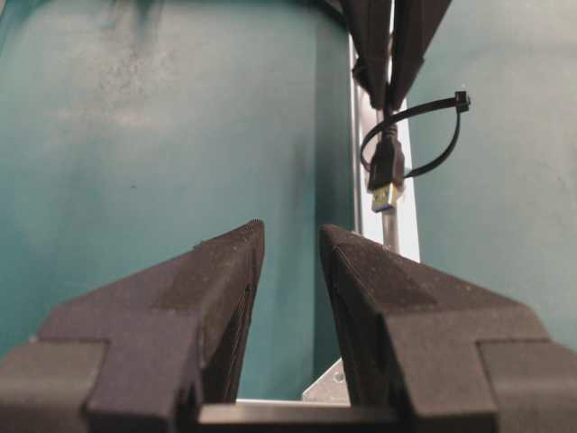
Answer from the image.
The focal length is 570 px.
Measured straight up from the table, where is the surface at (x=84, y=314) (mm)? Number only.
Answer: 231
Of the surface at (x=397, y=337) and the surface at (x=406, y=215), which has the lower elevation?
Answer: surface at (x=406, y=215)
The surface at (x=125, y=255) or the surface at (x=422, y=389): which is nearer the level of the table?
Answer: surface at (x=125, y=255)
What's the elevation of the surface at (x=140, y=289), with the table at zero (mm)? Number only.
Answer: 224
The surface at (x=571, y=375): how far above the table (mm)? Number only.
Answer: 242
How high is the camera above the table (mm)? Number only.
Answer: 297
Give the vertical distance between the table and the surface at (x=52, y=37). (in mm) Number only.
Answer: 0
